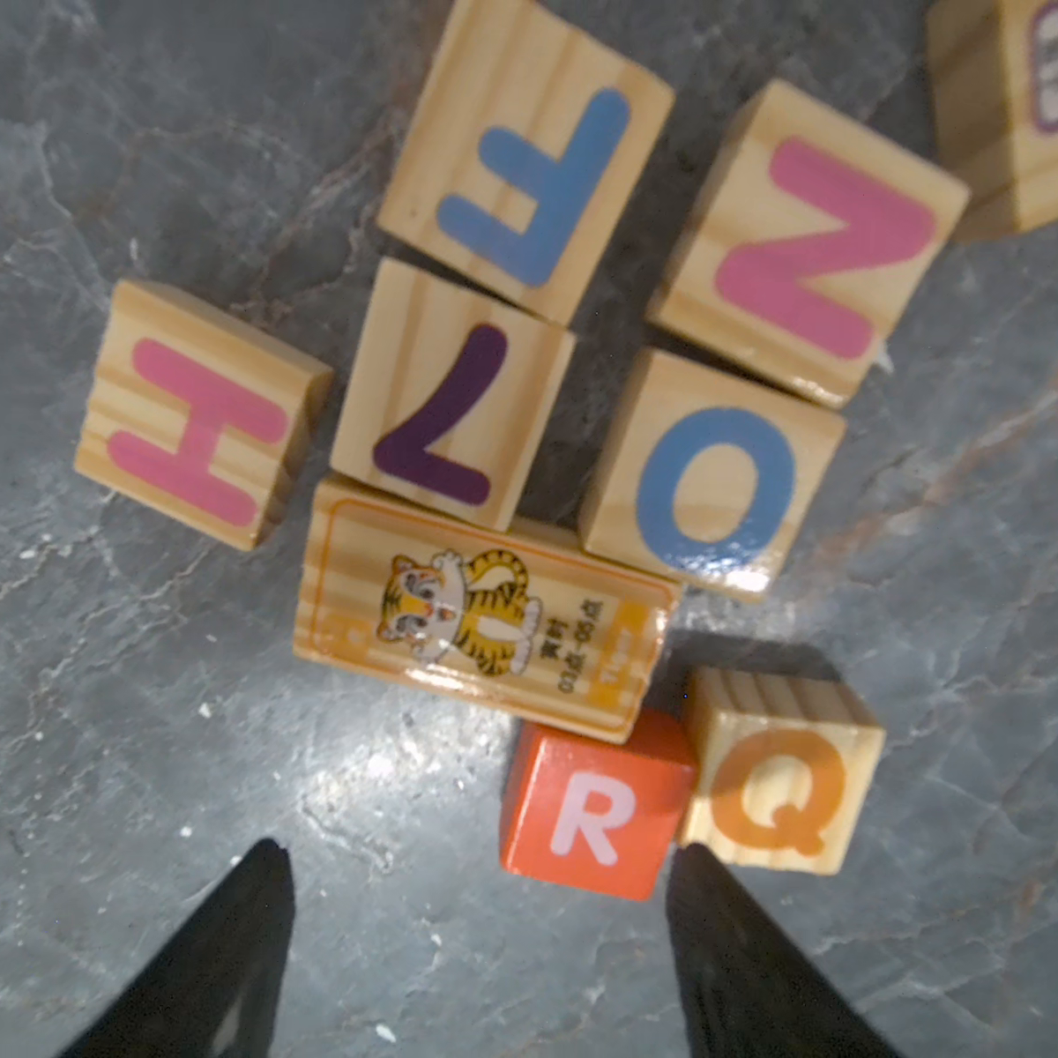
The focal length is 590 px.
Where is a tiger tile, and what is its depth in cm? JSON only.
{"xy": [480, 613], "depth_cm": 9.7}
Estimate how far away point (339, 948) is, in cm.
14.1
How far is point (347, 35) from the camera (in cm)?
8.7
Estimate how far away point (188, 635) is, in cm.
11.8
